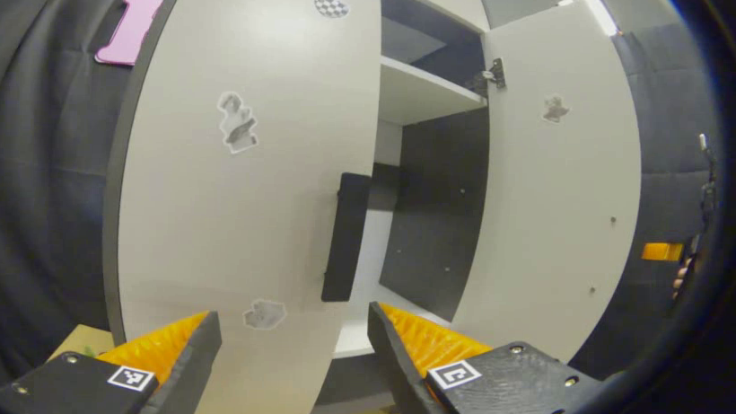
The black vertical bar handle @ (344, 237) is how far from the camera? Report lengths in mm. approx. 278 mm
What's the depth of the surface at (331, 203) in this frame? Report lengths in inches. approx. 12.0 in
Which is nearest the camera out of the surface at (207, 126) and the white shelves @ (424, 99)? the surface at (207, 126)
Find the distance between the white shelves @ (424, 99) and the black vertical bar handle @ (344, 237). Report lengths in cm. approx. 35.5 cm
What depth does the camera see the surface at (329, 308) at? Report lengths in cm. approx. 31.9 cm
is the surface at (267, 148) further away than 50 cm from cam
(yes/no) no
